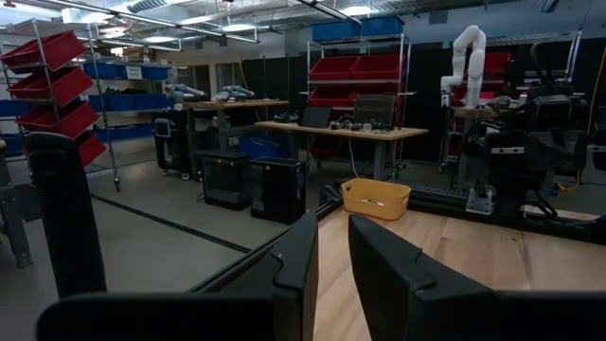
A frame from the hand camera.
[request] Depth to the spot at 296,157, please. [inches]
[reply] 143.1
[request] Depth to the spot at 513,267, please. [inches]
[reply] 19.7
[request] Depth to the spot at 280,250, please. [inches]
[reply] 3.0
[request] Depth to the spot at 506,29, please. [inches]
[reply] 152.7
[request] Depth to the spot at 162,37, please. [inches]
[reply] 207.9
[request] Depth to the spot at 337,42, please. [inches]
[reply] 147.7
